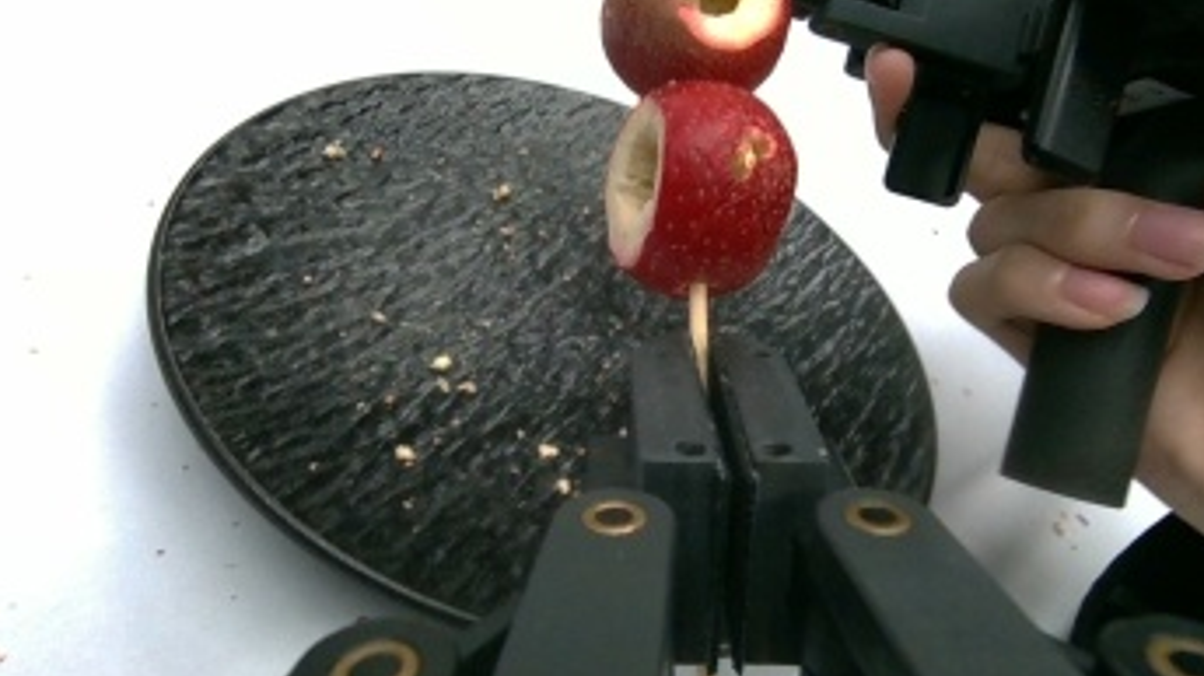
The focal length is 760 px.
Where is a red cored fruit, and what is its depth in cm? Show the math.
Position in the image: (701, 166)
Edge pixels: (701, 82), (701, 281)
Size in the image = 281 − 82 = 199 px
Real size ≈ 2.4 cm
Depth = focal length × real size / size in the image = 760 × 2.4 / 199 = 9.2 cm
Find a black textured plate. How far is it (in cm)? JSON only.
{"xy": [397, 309], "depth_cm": 19.3}
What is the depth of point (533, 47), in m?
0.345
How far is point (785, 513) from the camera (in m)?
0.076
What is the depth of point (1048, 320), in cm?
15.3
